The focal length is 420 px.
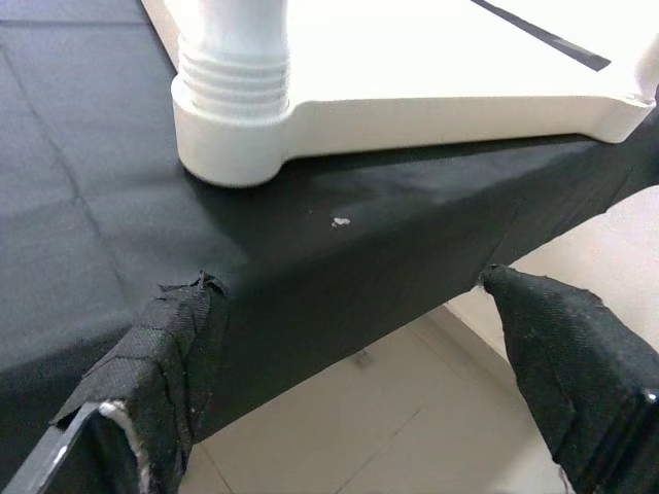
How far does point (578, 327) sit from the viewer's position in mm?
73

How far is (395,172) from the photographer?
0.754 feet

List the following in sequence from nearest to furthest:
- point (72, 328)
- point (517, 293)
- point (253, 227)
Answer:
point (517, 293)
point (72, 328)
point (253, 227)

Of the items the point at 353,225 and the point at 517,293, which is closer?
the point at 517,293

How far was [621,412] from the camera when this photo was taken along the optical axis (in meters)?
0.062

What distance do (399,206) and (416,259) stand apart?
0.032 m

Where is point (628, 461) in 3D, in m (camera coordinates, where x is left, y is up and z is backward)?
(-0.046, -0.033, -0.063)

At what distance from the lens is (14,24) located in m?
0.250

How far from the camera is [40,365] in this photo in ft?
0.398

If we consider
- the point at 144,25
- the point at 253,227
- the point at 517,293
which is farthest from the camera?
the point at 144,25

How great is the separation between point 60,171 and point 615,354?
19.8cm

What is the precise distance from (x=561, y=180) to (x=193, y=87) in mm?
253

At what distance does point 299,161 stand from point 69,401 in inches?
6.66

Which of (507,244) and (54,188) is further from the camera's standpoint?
(507,244)

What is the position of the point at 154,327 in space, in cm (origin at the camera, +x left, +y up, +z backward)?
(3.2, -1.5, -7.4)

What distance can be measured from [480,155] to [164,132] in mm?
189

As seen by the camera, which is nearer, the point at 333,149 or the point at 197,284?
the point at 197,284

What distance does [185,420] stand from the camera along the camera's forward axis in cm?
7.8

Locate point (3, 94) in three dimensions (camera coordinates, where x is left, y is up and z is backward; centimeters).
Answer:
(15.8, 7.4, -20.0)

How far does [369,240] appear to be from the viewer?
0.190 meters

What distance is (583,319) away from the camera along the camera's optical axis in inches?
2.91

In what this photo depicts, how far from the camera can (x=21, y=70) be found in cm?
21.8

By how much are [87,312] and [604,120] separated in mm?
351
